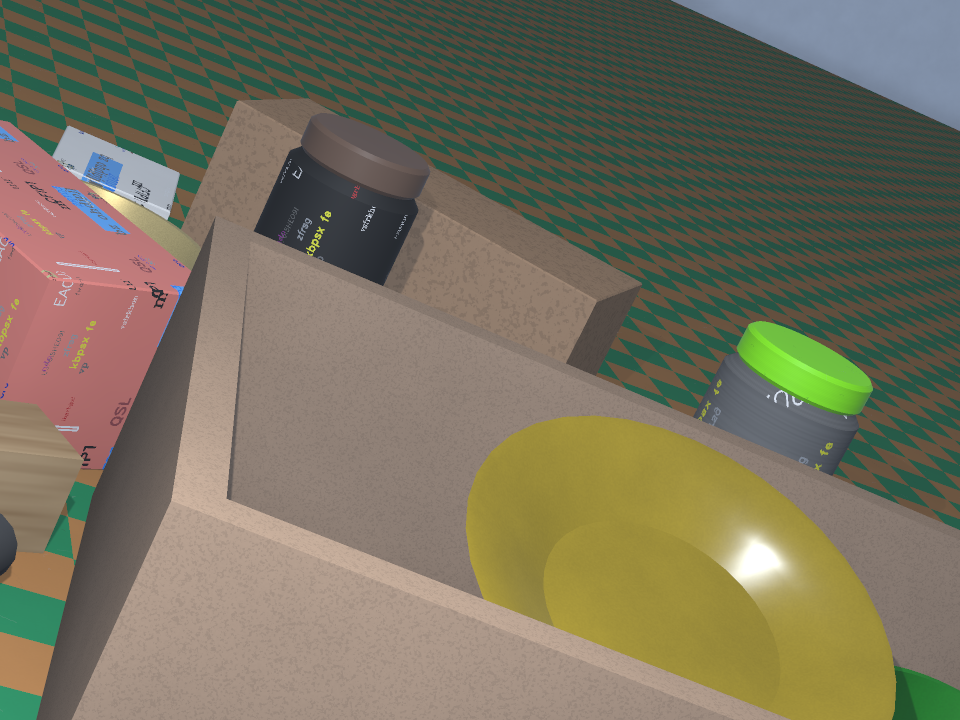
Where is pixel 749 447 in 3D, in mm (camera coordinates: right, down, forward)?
(103, 33, 775)

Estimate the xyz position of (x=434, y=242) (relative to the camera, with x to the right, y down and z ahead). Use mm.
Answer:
(-23, -59, 1017)

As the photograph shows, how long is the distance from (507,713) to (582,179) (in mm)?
1341

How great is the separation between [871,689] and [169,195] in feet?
1.888

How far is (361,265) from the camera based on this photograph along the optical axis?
0.881 metres

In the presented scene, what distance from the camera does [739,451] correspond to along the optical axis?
2.525ft

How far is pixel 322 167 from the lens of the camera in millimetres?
873

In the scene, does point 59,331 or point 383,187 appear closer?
point 59,331

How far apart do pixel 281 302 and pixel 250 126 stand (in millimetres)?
325

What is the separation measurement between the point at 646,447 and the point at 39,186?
0.289 meters

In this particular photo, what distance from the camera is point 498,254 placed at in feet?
3.303

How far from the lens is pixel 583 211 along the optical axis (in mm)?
1701

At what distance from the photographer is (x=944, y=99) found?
4344 millimetres

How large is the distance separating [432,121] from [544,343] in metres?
0.788

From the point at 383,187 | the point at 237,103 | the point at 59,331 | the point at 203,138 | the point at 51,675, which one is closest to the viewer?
the point at 51,675

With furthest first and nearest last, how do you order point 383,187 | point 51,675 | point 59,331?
point 383,187 → point 59,331 → point 51,675

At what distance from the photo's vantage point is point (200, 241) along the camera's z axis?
1.059 m

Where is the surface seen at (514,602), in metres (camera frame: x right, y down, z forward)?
(0.010, 0.071, 0.597)

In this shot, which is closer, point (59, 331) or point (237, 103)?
point (59, 331)

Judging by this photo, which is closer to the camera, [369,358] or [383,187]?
[369,358]

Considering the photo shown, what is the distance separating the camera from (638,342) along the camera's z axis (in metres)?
1.372

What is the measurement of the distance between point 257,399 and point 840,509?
227 millimetres

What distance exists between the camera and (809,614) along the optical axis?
65.6 centimetres
